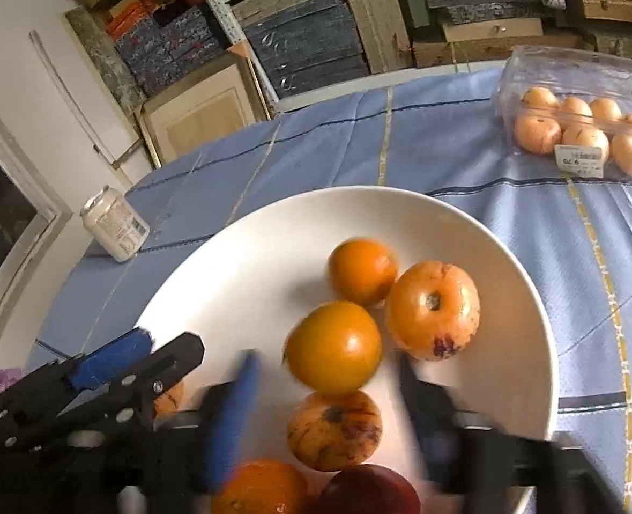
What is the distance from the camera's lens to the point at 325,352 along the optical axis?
105 millimetres

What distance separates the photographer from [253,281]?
23.5 centimetres

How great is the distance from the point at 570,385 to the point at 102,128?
1.66 meters

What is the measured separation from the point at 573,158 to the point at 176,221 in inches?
16.65

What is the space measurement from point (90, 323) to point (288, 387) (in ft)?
0.99

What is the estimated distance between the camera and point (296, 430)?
0.395ft

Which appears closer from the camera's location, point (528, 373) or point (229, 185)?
point (528, 373)

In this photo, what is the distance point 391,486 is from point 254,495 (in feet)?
0.17

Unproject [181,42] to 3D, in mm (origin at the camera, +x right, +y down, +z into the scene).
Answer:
(-581, -931, 1116)

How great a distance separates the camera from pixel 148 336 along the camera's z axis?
17.8 centimetres

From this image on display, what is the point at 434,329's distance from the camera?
13.0cm

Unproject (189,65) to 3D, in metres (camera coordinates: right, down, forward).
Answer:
(-0.558, -0.848, 1.195)

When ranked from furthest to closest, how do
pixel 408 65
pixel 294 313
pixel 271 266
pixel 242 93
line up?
pixel 242 93, pixel 408 65, pixel 271 266, pixel 294 313

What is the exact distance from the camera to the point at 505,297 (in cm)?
13.2

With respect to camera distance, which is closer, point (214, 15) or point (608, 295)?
point (608, 295)

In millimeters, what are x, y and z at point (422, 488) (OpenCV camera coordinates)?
(46, 99, 111)

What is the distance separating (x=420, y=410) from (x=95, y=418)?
10.4 cm

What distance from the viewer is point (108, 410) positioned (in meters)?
0.09

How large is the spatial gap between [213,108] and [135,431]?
1.31 metres

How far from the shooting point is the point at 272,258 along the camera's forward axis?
0.778 ft

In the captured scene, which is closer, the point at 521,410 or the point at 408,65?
the point at 521,410

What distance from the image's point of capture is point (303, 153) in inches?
14.31

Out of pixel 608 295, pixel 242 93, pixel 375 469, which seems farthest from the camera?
pixel 242 93
